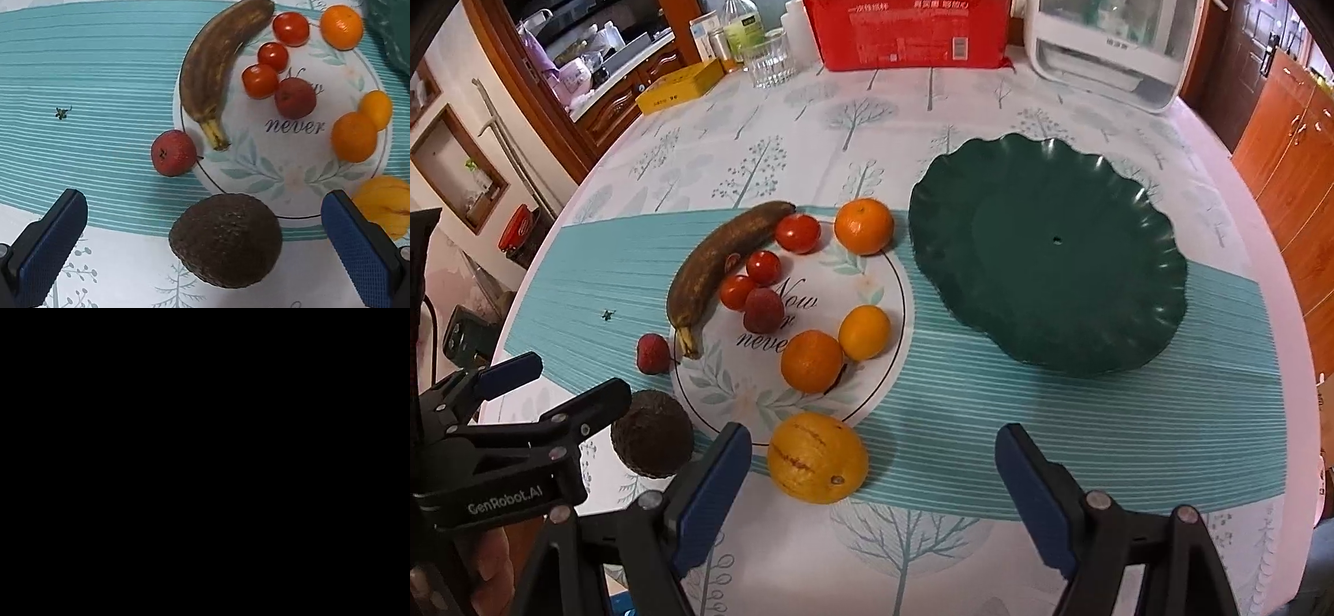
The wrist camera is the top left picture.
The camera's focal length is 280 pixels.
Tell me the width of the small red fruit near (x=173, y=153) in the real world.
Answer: Side to side, the width of the small red fruit near (x=173, y=153) is about 3.2 cm.
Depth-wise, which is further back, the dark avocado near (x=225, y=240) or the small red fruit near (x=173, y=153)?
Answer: Measured from the camera, the farther of the dark avocado near (x=225, y=240) and the small red fruit near (x=173, y=153) is the small red fruit.
